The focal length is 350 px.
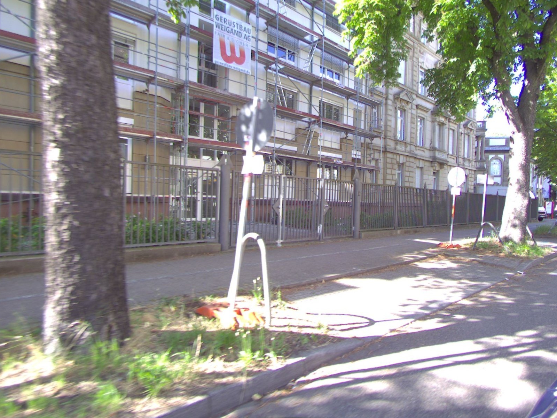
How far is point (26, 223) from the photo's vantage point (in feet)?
35.3

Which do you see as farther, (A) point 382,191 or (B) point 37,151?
(A) point 382,191

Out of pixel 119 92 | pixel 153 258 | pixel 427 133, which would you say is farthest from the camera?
pixel 427 133

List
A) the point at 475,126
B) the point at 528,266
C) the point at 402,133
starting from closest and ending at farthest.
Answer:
1. the point at 528,266
2. the point at 402,133
3. the point at 475,126

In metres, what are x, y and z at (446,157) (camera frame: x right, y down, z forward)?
(14.39, -4.23, 28.93)

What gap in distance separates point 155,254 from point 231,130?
9.77m

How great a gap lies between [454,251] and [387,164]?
14.5 metres

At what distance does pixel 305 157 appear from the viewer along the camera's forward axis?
17.0m

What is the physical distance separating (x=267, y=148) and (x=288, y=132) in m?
2.92

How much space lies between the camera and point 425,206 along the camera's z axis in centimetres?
1545

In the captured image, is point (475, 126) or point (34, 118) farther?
point (475, 126)

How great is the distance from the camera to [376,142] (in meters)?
22.9

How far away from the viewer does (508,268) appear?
323 inches

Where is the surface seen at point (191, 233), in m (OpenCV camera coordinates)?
(-1.98, 0.56, 8.06)

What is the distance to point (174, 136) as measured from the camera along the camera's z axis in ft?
41.5

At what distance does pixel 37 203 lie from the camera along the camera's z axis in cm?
1098

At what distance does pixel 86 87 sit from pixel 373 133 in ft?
65.5

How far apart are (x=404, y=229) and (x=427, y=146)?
15.9 m

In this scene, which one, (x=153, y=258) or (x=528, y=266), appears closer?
(x=153, y=258)

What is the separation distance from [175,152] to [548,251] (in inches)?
565

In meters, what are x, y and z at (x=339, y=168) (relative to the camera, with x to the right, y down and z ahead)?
(3.69, -2.34, 20.58)

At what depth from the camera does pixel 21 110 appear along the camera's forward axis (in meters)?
10.6

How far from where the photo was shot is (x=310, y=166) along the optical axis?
18.2 m
